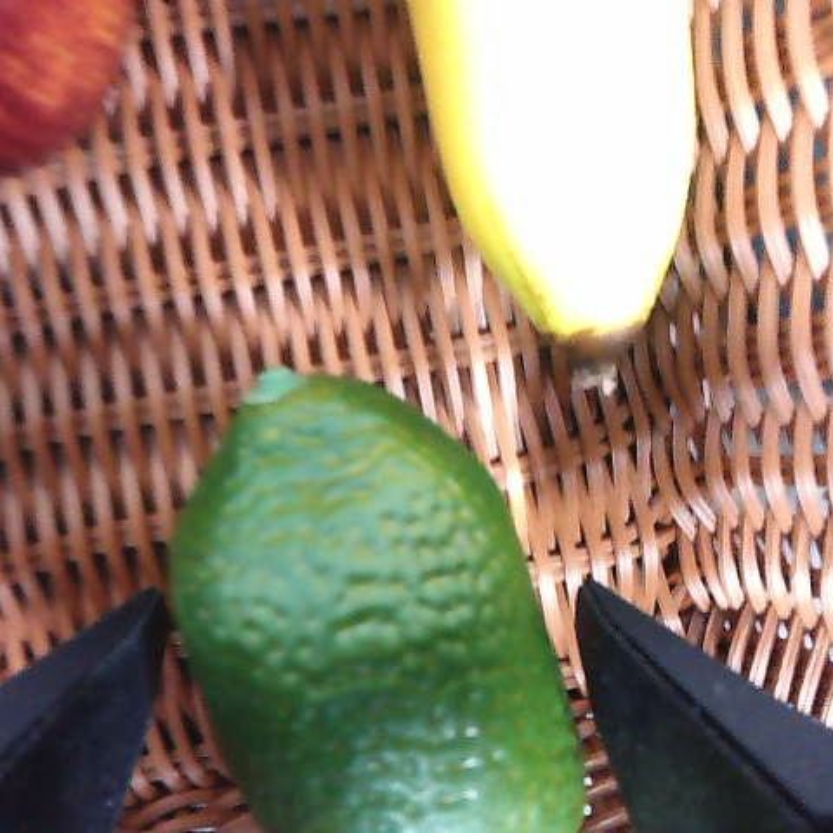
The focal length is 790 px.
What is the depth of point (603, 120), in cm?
11.0
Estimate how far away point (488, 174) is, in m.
0.116
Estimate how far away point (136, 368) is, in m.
0.149
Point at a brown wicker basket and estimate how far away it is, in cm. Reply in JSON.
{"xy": [39, 342], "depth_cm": 14.7}
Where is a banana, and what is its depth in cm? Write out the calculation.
Position in the image: (559, 99)
Opposite edges: (446, 181), (688, 181)
Apparent size = 688 - 446 = 242 px
True size ≈ 3.5 cm
Depth = focal length * true size / apparent size = 790 * 3.5 / 242 = 11.4 cm
